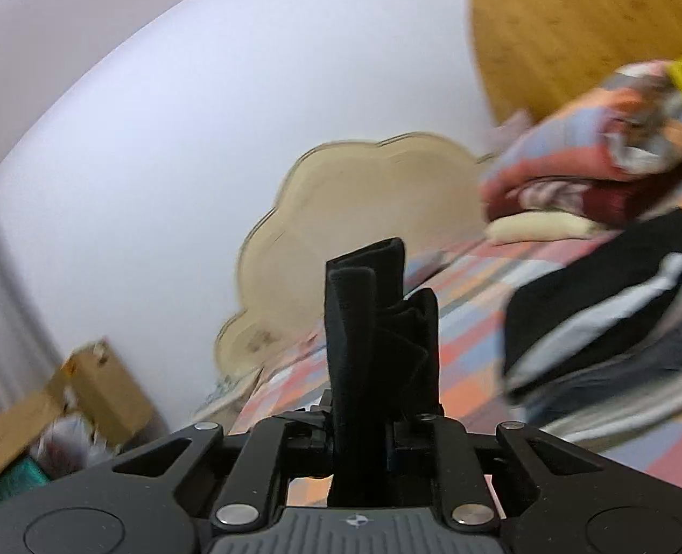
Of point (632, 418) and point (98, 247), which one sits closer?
point (632, 418)

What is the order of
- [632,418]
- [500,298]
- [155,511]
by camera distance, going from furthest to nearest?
1. [500,298]
2. [632,418]
3. [155,511]

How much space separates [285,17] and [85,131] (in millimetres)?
1253

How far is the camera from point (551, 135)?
813mm

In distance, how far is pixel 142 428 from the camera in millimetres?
1745

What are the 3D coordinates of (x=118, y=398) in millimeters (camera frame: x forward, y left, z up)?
(1711, 1114, -582)

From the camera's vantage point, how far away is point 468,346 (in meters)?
0.70

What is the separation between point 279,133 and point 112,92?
1.04m

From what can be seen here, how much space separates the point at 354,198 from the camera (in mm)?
1883

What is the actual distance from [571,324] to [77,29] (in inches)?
102.16

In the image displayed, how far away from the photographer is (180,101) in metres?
1.83

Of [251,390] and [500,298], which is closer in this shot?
[500,298]

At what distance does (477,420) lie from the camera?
0.46 metres

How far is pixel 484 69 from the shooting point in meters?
1.63

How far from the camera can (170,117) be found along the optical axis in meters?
1.84

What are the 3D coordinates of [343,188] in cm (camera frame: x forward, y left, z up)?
(187.8, -0.8, 42.2)

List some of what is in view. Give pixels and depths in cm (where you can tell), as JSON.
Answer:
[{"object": "patchwork bedspread", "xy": [680, 444], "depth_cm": 20.7}, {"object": "round wooden panel", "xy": [572, 19], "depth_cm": 92.5}, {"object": "white wall", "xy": [195, 111], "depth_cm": 183.7}, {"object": "black pants", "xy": [378, 326]}, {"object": "cloud-shaped headboard", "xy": [357, 224], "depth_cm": 189.5}]

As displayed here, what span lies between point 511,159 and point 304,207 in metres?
1.05
